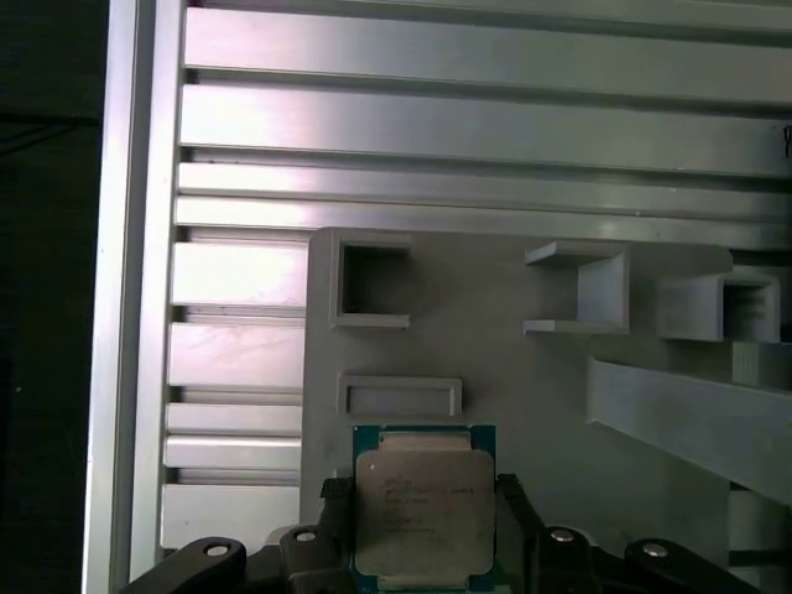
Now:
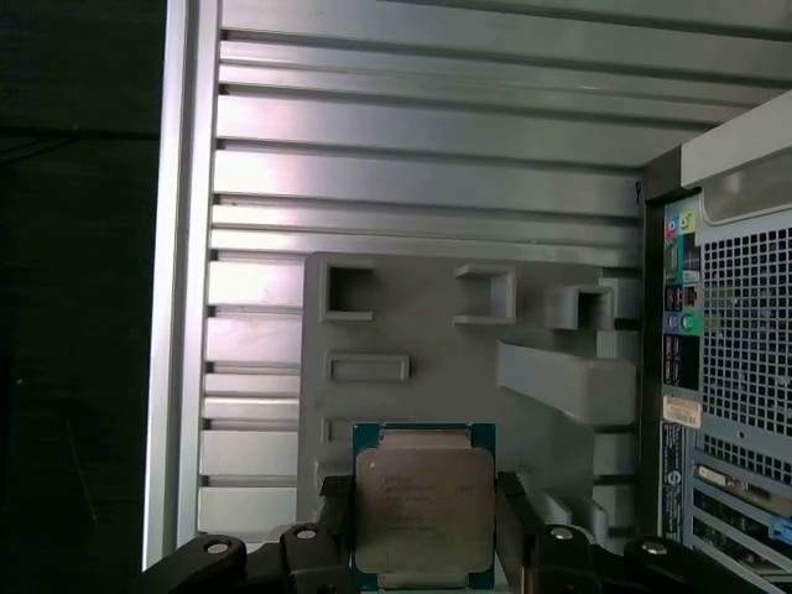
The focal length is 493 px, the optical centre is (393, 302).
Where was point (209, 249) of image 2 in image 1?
[175, 225]
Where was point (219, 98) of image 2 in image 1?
[189, 11]
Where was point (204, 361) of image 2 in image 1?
[167, 385]
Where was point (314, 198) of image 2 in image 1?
[326, 153]
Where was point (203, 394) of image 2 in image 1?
[165, 431]
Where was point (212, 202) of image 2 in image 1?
[179, 158]
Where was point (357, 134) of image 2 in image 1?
[385, 61]
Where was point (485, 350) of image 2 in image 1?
[571, 371]
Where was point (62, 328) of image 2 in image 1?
[62, 331]
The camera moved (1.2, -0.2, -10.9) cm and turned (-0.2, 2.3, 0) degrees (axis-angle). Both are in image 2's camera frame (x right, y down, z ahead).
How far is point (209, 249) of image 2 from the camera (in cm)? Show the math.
Match in image 1: (175, 225)
Lens distortion: small
With the camera's turn undone = (175, 225) rotated by (0.2, -2.3, 0) degrees = (151, 222)
Disparity in x = 151 - 209 = -58 px
Pixels from centre = 151 - 393 = -242 px
Depth = (focal length · move right - pixels from centre · move ahead) / disparity = (493 · 1.2 - (-242) · (-10.9)) / (-58) = (591.6 - 2637.8) / (-58) = -2046.2 / (-58) = 35.3 cm
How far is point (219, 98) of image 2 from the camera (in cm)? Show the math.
Match in image 1: (189, 11)
Lens distortion: small
With the camera's turn undone = (189, 11) rotated by (0.2, -2.3, 0) degrees = (165, 3)
Disparity in y = 3 - 98 = -95 px
Pixels from centre = 3 - 302 = -299 px
Depth = (focal length · move down - pixels from centre · move ahead) / disparity = (493 · (-0.2) - (-299) · (-10.9)) / (-95) = (-98.6 - 3259.1) / (-95) = -3357.7 / (-95) = 35.3 cm
